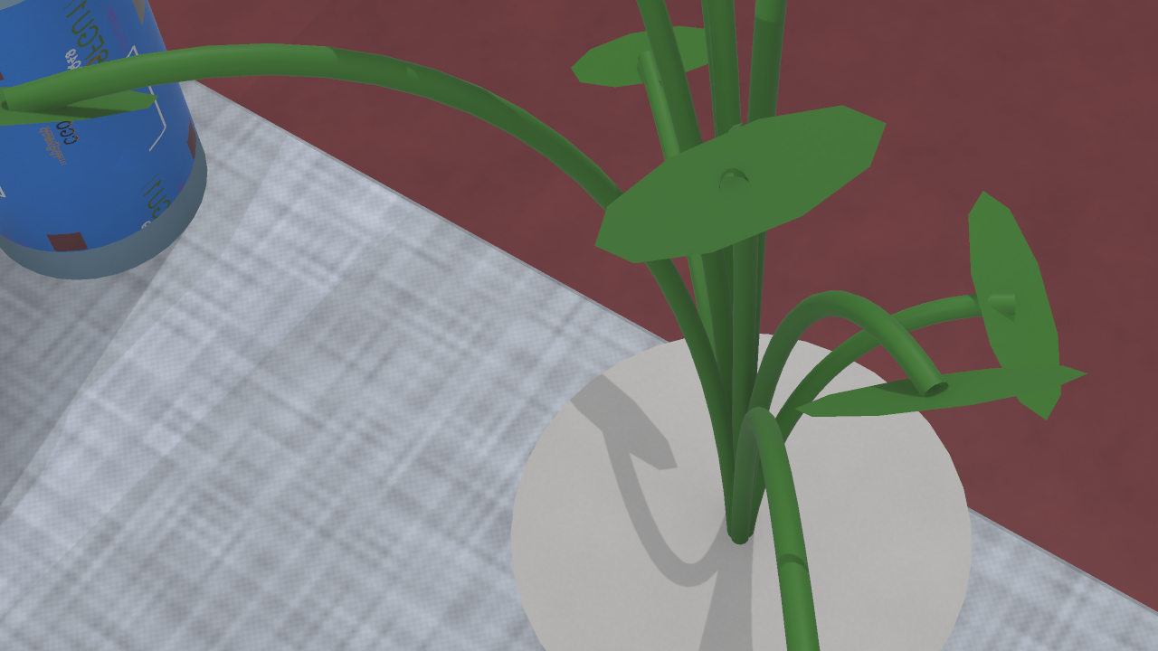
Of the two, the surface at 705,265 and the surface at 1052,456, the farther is the surface at 1052,456.
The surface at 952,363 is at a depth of 1.59 m.
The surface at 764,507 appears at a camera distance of 0.43 m.
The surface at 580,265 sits 1.65 m from the camera.
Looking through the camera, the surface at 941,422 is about 1.56 m away.
